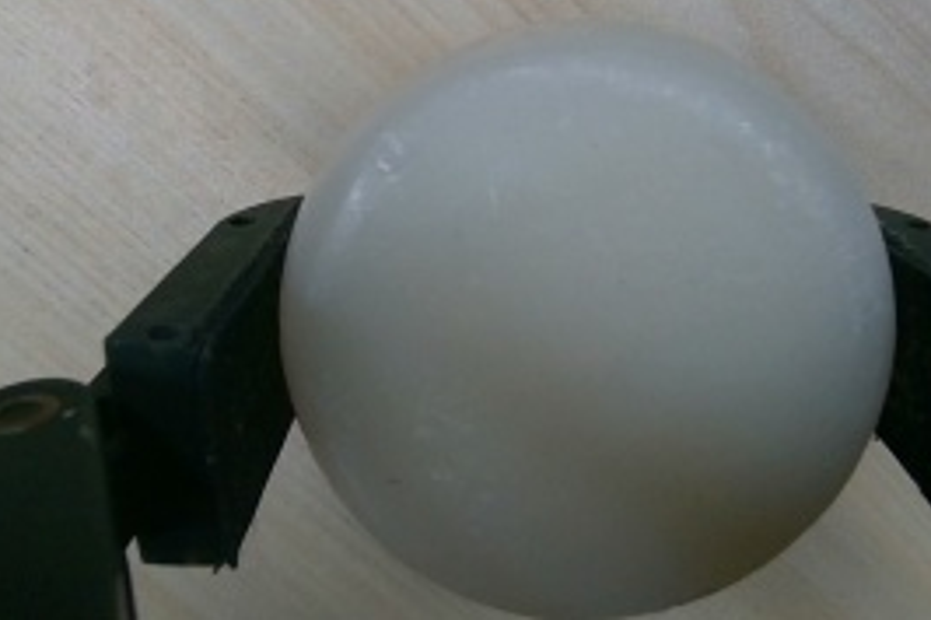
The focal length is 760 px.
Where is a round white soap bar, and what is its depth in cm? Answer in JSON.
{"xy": [589, 281], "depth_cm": 7.3}
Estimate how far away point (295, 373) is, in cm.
8.1
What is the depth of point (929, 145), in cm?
13.0
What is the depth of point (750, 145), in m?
0.07
